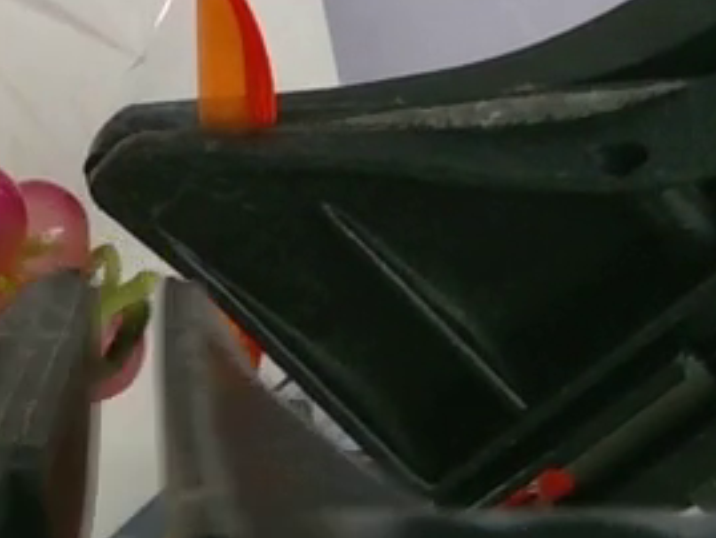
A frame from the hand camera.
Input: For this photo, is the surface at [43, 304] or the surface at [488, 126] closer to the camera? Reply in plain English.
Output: It looks like the surface at [43, 304] is nearer.
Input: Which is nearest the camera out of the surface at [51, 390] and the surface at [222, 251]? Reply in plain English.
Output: The surface at [51, 390], it seems.
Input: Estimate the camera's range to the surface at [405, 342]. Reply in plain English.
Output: The depth is 196 mm.
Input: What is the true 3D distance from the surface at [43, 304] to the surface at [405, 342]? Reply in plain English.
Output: Approximately 84 mm.
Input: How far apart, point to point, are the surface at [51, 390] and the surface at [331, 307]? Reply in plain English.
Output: About 91 mm apart.
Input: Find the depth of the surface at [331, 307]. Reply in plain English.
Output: It's roughly 191 mm from the lens.
